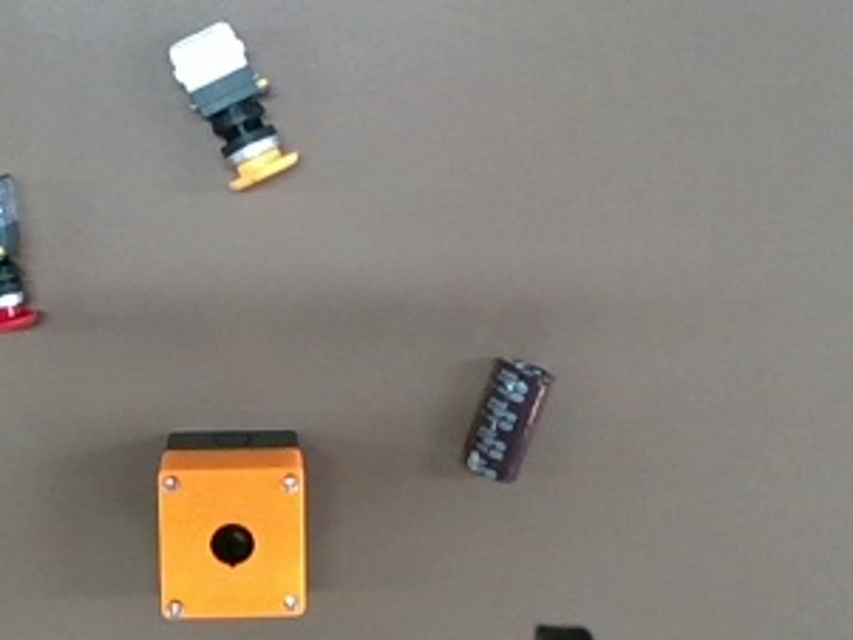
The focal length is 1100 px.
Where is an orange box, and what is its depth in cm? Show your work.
Position in the image: (225, 488)
Edge pixels: (230, 431), (230, 615)
Size in pixels = 615 − 431 = 184 px
Physical size ≈ 9.3 cm
Distance = focal length × physical size / size in pixels = 1100 × 9.3 / 184 = 55.6 cm
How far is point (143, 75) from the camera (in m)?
0.564
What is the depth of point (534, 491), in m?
0.608
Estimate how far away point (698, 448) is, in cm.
60.7
